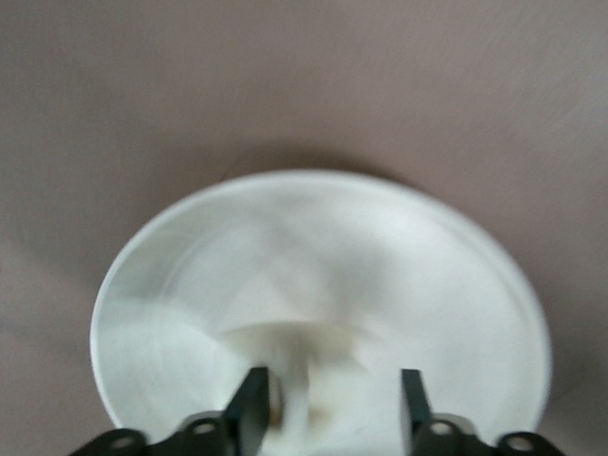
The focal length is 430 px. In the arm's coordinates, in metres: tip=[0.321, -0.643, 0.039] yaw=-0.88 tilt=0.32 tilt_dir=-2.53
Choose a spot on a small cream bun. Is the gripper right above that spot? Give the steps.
Small cream bun: at (300, 384)
Where the gripper would land: (339, 346)
Offset right in the image ≈ -0.016 m
Offset up in the image ≈ -0.005 m
Image right, in the arm's axes = (cos(yaw), sin(yaw)) = (cos(-0.88), sin(-0.88)) = (0.637, -0.771)
Image up, in the arm's axes = (-sin(yaw), cos(yaw)) = (0.771, 0.637)
Move = offset right × image right + offset up × image up = -0.016 × (0.637, -0.771) + (-0.005) × (0.771, 0.637) = (-0.014, 0.009) m
New position = tip + move = (0.321, -0.643) + (-0.014, 0.009) = (0.307, -0.634) m
Length of the move = √((-0.014)² + 0.009²) = 0.017 m
Lined up (within 0.02 m)? 0.017 < 0.02, so yes
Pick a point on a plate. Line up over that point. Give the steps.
Plate: at (446, 274)
Where the gripper would land: (339, 346)
Offset right in the image ≈ 0.047 m
Offset up in the image ≈ 0.036 m
Image right, in the arm's axes = (cos(yaw), sin(yaw)) = (cos(-0.88), sin(-0.88)) = (0.637, -0.771)
Image up, in the arm's axes = (-sin(yaw), cos(yaw)) = (0.771, 0.637)
Move = offset right × image right + offset up × image up = 0.047 × (0.637, -0.771) + 0.036 × (0.771, 0.637) = (0.058, -0.013) m
New position = tip + move = (0.321, -0.643) + (0.058, -0.013) = (0.379, -0.656) m
Length of the move = √(0.058² + (-0.013)²) = 0.059 m
Already lined up (within 0.02 m)? 0.059 ≥ 0.02, so no
